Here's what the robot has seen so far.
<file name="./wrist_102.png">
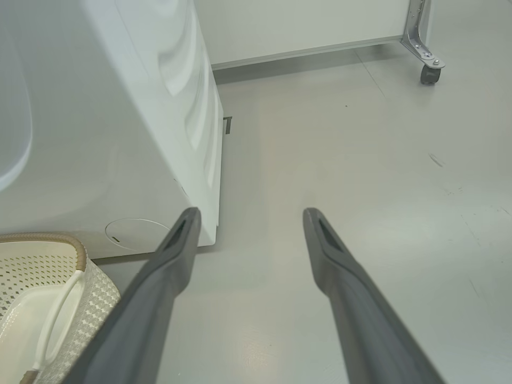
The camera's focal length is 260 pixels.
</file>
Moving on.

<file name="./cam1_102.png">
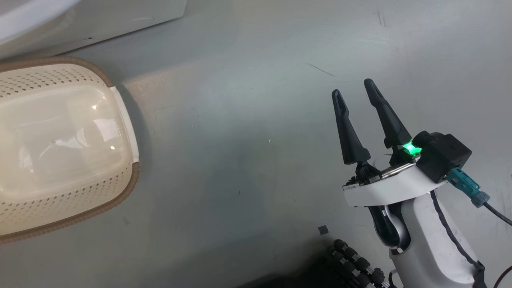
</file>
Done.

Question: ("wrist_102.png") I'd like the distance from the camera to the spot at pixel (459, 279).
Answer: approximately 0.332 m

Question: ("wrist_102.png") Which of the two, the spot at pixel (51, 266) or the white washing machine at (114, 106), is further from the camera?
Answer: the spot at pixel (51, 266)

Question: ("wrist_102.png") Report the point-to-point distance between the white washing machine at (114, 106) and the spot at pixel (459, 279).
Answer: approximately 0.429 m

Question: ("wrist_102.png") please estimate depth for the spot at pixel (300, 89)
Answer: approximately 0.708 m

